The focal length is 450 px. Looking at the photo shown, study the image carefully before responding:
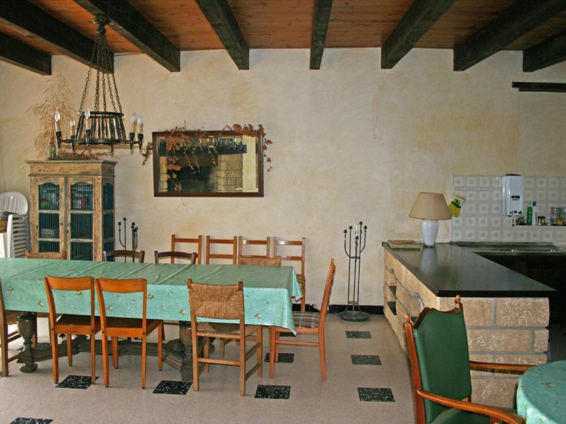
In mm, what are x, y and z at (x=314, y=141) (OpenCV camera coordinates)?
(348, -779, 4932)

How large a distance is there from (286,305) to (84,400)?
147cm

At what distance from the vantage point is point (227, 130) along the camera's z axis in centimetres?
500

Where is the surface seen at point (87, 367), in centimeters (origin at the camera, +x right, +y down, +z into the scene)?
(-152, 121, 350)

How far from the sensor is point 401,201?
4910mm

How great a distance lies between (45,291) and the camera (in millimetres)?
3238

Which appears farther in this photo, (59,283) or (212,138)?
(212,138)

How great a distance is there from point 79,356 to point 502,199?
174 inches

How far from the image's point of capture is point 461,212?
4880 millimetres

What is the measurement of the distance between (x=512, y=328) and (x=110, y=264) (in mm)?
3208

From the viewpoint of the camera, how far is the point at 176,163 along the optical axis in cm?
510

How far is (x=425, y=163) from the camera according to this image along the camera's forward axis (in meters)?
4.87

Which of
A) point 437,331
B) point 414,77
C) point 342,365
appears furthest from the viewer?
point 414,77

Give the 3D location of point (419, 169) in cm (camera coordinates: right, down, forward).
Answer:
(148, -47, 488)

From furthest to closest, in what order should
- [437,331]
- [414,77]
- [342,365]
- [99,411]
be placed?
1. [414,77]
2. [342,365]
3. [99,411]
4. [437,331]

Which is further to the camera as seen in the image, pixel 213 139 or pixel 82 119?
pixel 213 139

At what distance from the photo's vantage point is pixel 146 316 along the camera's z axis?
3167mm

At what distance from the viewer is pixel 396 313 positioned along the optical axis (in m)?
4.24

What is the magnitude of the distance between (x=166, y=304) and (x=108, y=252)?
1532 mm

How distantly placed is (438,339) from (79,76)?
4.96 metres

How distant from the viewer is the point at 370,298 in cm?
499

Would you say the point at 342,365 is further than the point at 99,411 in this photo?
Yes

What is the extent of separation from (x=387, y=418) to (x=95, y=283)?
81.7 inches
